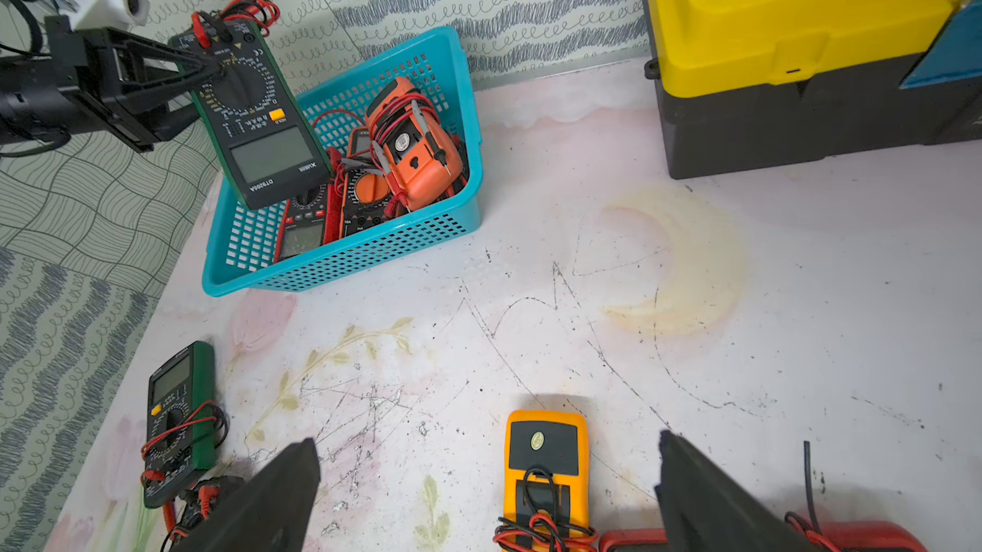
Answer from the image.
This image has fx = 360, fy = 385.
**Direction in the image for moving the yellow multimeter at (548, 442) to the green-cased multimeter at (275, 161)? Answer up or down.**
up

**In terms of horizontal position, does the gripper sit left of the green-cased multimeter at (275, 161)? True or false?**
false

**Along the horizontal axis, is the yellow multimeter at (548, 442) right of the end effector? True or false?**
true

